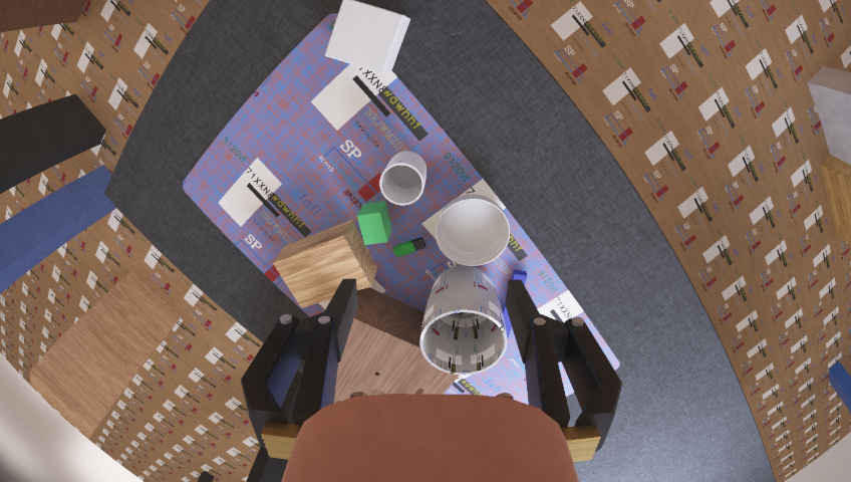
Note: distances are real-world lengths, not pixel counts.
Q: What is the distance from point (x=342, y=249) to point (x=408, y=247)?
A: approx. 7.5 centimetres
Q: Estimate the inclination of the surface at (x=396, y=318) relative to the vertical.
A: approx. 0 deg
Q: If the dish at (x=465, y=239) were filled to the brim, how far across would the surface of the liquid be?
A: approx. 7.5 centimetres
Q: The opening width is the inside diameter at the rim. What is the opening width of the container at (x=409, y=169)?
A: approx. 3.8 centimetres
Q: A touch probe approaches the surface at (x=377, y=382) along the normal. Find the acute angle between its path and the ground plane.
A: approx. 90 deg
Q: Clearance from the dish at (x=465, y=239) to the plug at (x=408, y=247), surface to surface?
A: approx. 2.1 centimetres
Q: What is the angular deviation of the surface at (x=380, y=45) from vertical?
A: approx. 90 deg
